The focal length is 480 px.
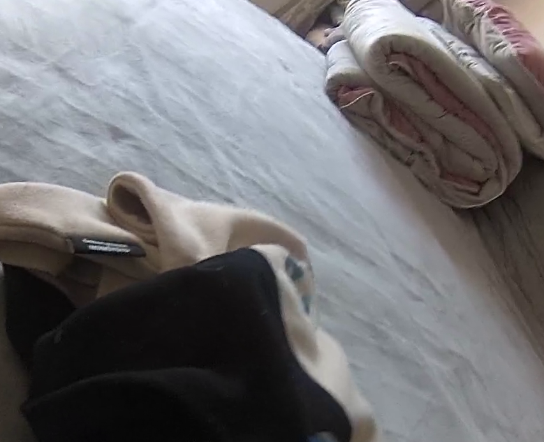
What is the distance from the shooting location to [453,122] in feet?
3.365

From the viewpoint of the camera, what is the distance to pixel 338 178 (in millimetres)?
668

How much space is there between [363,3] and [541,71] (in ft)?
1.774

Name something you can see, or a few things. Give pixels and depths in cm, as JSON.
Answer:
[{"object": "pillow", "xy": [515, 67], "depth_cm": 94.8}, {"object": "folded quilt", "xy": [427, 105], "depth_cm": 100.9}]

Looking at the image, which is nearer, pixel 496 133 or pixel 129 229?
pixel 129 229

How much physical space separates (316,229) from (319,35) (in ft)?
5.638

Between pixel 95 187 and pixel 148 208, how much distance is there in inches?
4.42

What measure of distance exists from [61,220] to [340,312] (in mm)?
287

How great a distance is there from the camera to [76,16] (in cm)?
50.0

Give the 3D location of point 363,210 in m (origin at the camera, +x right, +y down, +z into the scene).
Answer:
(0.125, -0.016, 0.649)

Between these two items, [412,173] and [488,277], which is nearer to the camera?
[488,277]

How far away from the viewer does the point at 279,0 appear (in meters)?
2.265

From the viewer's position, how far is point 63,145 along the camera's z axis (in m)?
0.322

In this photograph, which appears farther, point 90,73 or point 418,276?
point 418,276

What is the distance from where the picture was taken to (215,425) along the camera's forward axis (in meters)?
0.143

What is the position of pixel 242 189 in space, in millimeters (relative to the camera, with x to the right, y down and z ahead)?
(-28, -30, 456)

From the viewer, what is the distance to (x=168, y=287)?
0.551ft

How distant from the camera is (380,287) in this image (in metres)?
0.514
